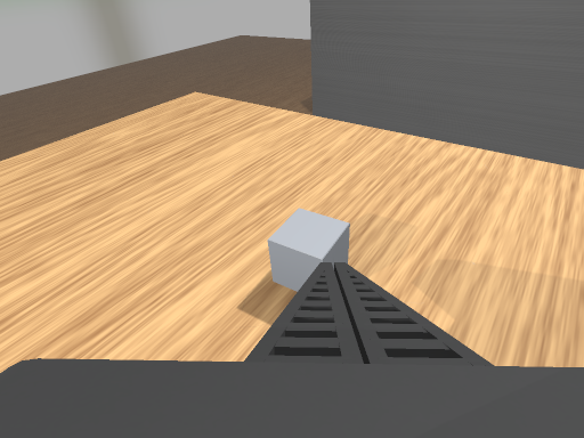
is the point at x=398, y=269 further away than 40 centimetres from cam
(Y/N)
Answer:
N.
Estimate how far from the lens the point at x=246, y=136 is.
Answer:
Approximately 34.5 centimetres.
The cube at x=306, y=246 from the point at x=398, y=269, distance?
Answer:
Approximately 5.9 centimetres.
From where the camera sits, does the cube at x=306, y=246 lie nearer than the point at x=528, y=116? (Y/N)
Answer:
Y.
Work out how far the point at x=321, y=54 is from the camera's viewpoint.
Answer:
Approximately 67.3 centimetres.
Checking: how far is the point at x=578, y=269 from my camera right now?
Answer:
Approximately 17.8 centimetres.
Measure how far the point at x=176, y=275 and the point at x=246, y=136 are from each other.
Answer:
Approximately 19.2 centimetres.
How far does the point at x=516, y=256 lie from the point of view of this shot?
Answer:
Approximately 18.8 centimetres.
